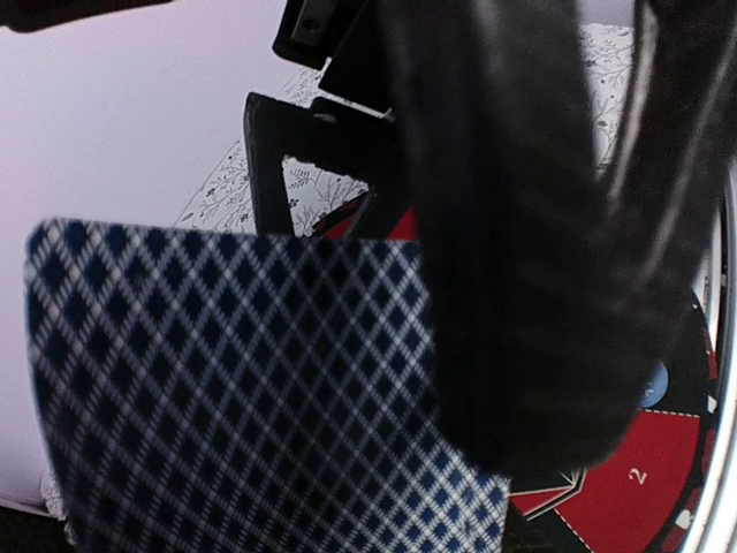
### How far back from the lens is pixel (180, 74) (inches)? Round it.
Approx. 21 inches.

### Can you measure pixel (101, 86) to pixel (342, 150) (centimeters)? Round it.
Approx. 54 centimeters.

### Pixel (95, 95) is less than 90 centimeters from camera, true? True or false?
True.

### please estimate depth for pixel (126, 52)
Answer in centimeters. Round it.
Approx. 45 centimeters.

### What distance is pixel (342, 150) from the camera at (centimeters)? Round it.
Approx. 13 centimeters.

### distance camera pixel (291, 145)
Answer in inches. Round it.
Approx. 5 inches.

